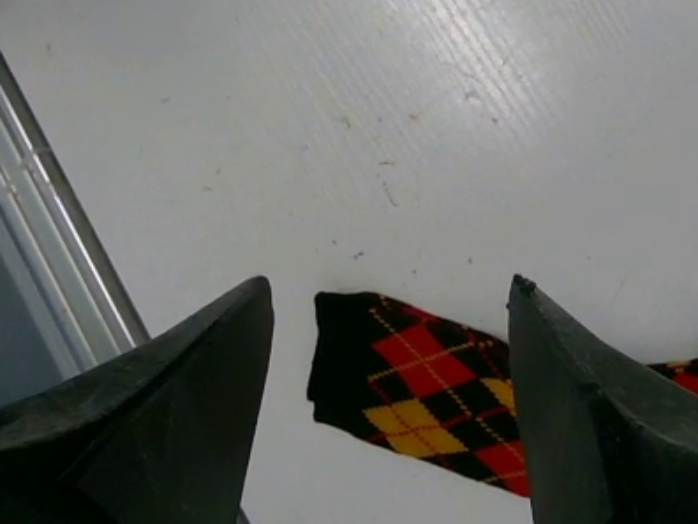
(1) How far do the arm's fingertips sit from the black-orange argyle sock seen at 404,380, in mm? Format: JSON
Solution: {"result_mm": 212}
